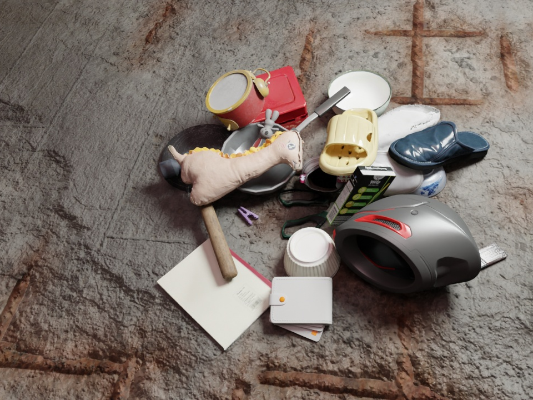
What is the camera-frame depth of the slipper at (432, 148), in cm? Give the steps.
Edges: (389, 155), (481, 136)
Physical size across the line of sight: about 20.3 cm
Size in the image = sqrt((481 - 389)^2 + (155 - 136)^2) = 94 px
Focal length: about 510 px
Distance from the camera = focal length * physical size / size in the image = 510 * 20.3 / 94 = 110.1 cm
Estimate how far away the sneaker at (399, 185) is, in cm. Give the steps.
Edges: (302, 174), (426, 175)
Physical size across the line of sight: about 25.7 cm
Size in the image = sqrt((426 - 302)^2 + (175 - 174)^2) = 124 px
Distance from the camera = focal length * physical size / size in the image = 510 * 25.7 / 124 = 105.7 cm
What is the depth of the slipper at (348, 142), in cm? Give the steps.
Edges: (348, 109), (348, 175)
Physical size across the line of sight: about 13.6 cm
Size in the image = 175 - 109 = 66 px
Distance from the camera = focal length * physical size / size in the image = 510 * 13.6 / 66 = 105.1 cm
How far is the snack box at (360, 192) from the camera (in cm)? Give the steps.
Edges: (379, 166), (336, 226)
Physical size across the line of sight: about 14.7 cm
Size in the image = sqrt((379 - 336)^2 + (226 - 166)^2) = 74 px
Distance from the camera = focal length * physical size / size in the image = 510 * 14.7 / 74 = 101.3 cm
